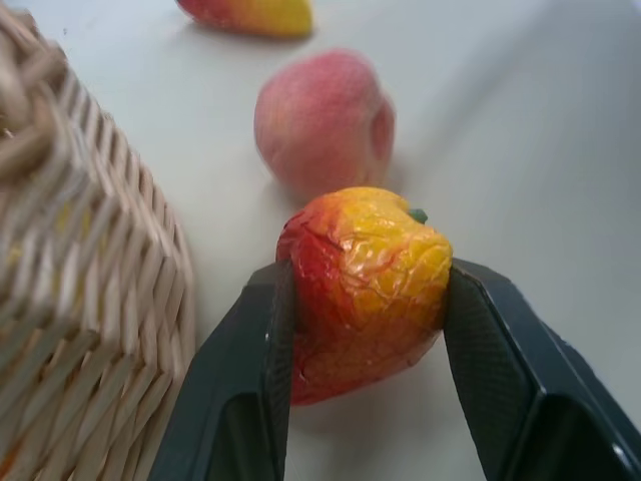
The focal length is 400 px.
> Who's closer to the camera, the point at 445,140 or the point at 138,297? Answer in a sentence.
Comparing the point at 445,140 and the point at 138,297, the smaller distance from the camera belongs to the point at 138,297.
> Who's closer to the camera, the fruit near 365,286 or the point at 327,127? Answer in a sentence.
Comparing the fruit near 365,286 and the point at 327,127, the smaller distance from the camera belongs to the fruit near 365,286.
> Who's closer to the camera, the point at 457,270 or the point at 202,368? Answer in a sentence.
Comparing the point at 457,270 and the point at 202,368, the smaller distance from the camera belongs to the point at 202,368.
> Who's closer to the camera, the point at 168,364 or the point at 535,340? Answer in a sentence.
Comparing the point at 168,364 and the point at 535,340, the smaller distance from the camera belongs to the point at 535,340.
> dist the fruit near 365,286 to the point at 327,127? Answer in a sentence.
The distance separating the fruit near 365,286 and the point at 327,127 is roughly 83 millimeters.
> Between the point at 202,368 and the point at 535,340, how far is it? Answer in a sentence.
Taking depth into account, the point at 535,340 and the point at 202,368 are 55 millimeters apart.
